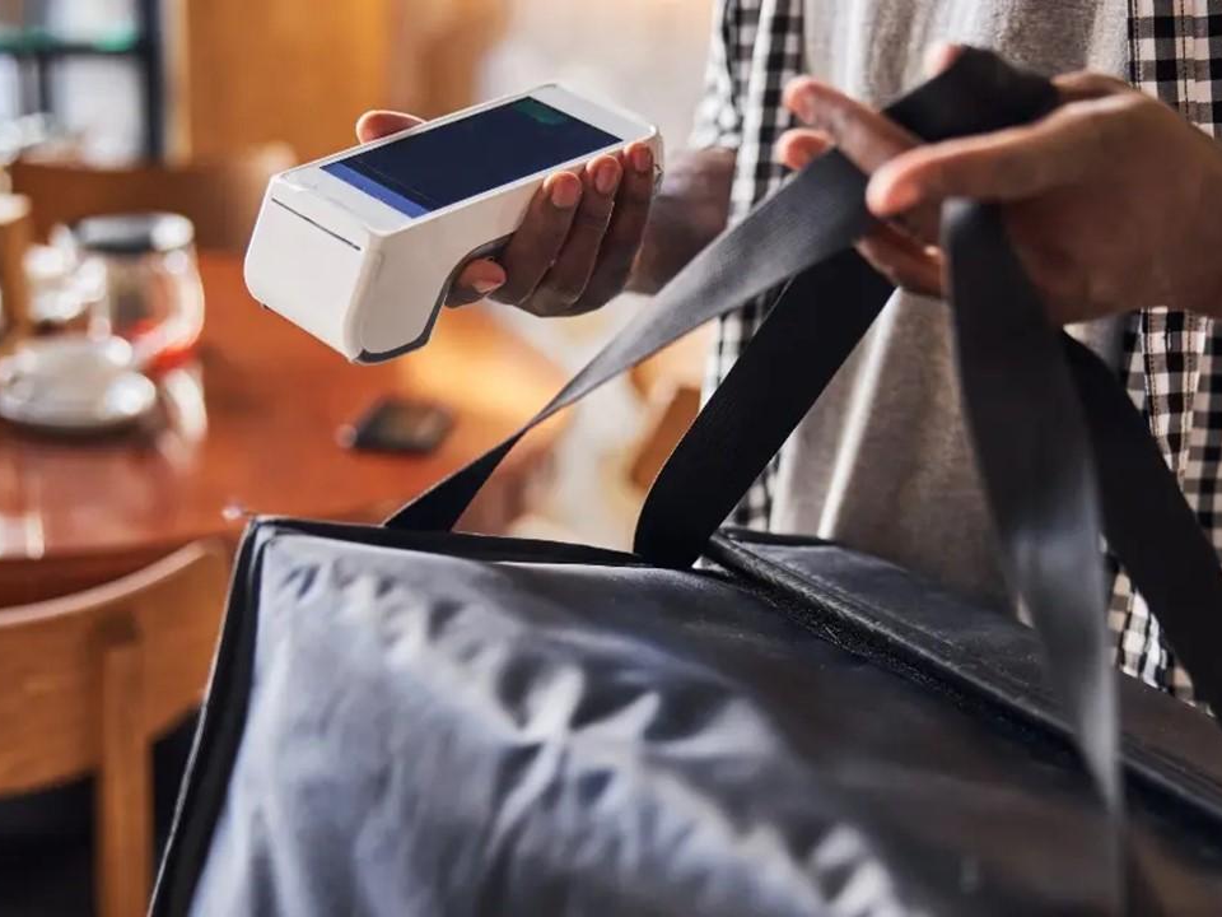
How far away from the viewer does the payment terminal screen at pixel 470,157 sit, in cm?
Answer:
115.6 centimetres
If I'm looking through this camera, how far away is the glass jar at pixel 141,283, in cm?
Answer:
233.6 centimetres
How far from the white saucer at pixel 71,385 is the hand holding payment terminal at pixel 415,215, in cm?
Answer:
116.0 centimetres
